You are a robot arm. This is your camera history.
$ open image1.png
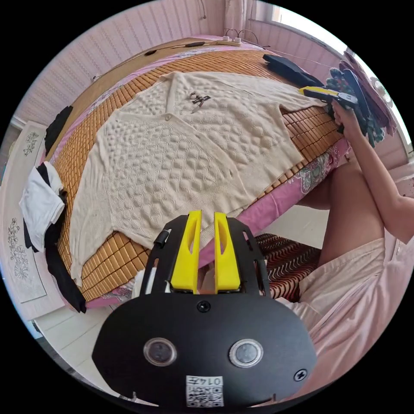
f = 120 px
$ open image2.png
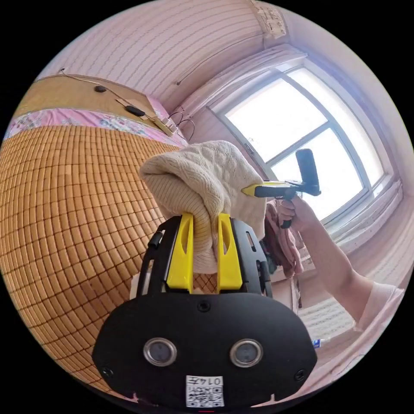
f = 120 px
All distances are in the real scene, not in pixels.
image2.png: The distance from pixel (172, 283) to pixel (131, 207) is 0.344 m.
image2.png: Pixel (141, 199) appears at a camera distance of 0.366 m.
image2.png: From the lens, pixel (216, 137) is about 1.341 m away.
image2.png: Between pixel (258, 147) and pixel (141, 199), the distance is 1.415 m.
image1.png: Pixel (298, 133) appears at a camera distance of 0.240 m.
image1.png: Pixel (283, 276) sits 0.258 m from the camera.
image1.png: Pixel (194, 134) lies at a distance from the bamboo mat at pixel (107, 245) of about 0.342 m.
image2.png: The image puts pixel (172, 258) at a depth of 0.073 m.
